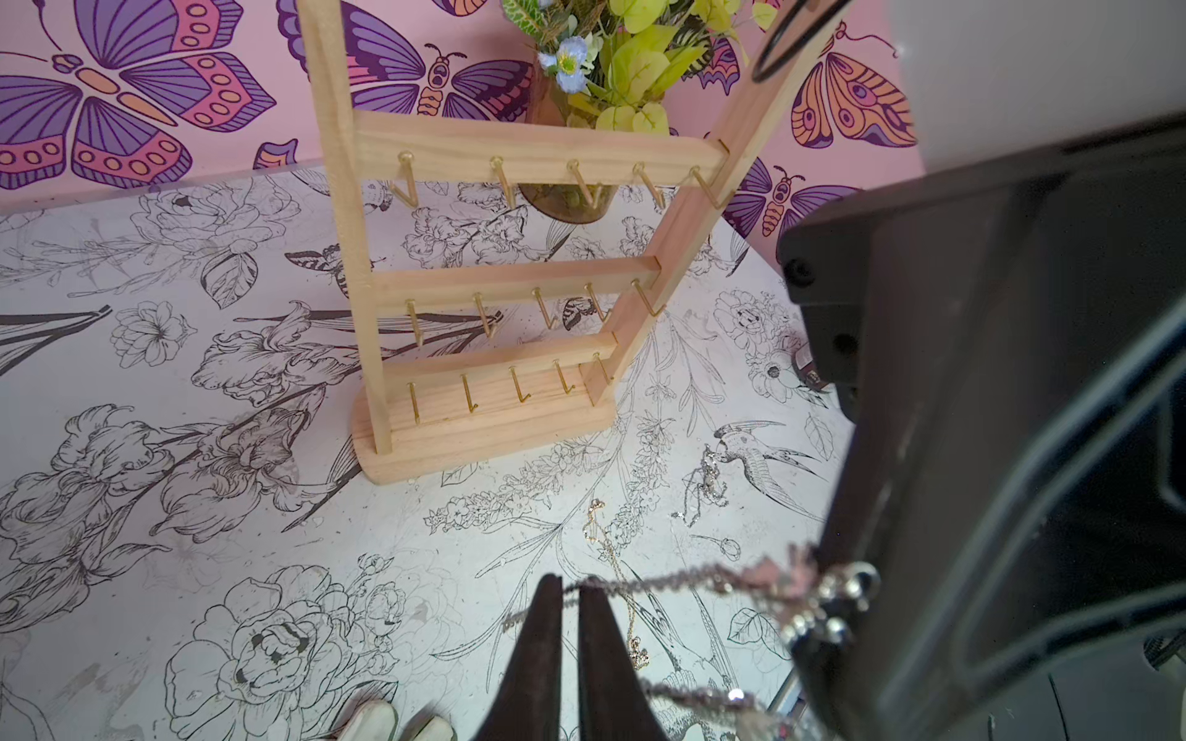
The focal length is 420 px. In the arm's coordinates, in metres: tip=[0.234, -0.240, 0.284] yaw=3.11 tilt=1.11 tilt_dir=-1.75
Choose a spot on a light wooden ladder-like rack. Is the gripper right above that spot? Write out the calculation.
Light wooden ladder-like rack: pixel (442, 412)
Spot straight below the gripper: (468, 657)
Error right in the picture ≈ -0.047 m
Error up in the picture ≈ 0.142 m
Picture right, in the arm's axes = (cos(yaw), sin(yaw)) = (cos(3.11), sin(3.11)) = (-1.000, 0.032)
Picture up, in the arm's axes = (-sin(yaw), cos(yaw)) = (-0.032, -1.000)
Move = error right × picture right + error up × picture up = -0.047 × (-1.000, 0.032) + 0.142 × (-0.032, -1.000) = (0.042, -0.144) m
Target = tip + move = (0.234, -0.240) + (0.042, -0.144) = (0.276, -0.384) m
Length of the move = √(0.042² + (-0.144)²) = 0.150 m
Lined up (within 0.02 m)? 0.150 ≥ 0.02, so no
